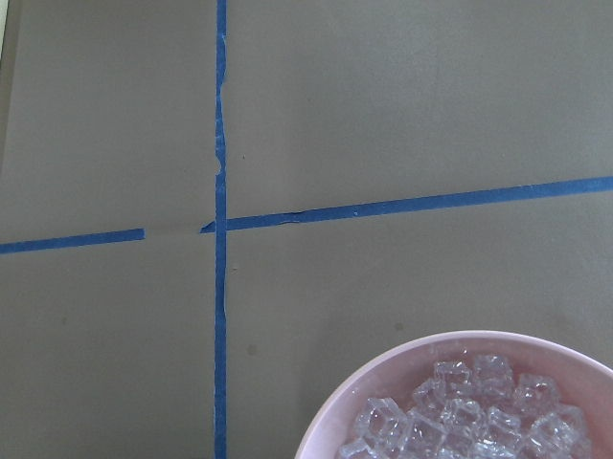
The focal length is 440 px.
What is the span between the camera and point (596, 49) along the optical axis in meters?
0.331

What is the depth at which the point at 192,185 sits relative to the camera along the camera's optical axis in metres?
0.387

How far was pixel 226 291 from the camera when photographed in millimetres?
361

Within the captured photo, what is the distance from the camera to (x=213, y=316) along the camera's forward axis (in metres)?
0.359

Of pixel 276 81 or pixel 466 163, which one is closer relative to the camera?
pixel 466 163

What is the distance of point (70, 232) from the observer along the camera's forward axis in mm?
407

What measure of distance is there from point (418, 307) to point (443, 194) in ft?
0.287

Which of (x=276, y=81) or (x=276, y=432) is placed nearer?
(x=276, y=432)

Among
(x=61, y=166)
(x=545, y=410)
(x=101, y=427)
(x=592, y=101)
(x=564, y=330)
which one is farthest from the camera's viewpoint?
(x=61, y=166)

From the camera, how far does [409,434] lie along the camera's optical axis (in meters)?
0.274

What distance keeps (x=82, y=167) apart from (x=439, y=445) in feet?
1.244

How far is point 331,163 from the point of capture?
1.187ft

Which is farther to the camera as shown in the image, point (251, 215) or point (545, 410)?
point (251, 215)

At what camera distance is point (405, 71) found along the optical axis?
36.3cm

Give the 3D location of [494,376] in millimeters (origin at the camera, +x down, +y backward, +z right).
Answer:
(90, -267, 113)

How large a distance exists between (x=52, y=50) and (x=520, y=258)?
487mm

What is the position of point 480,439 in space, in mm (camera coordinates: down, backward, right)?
(126, -263, 103)

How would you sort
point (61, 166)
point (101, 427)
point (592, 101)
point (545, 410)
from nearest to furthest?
point (545, 410), point (592, 101), point (101, 427), point (61, 166)

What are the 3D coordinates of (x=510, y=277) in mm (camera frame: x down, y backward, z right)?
(35, -314, 144)

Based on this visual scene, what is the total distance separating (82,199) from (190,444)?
0.238m

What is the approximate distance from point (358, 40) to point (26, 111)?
340 millimetres

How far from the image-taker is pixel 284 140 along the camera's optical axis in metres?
0.376

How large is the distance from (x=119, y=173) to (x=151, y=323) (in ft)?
0.467
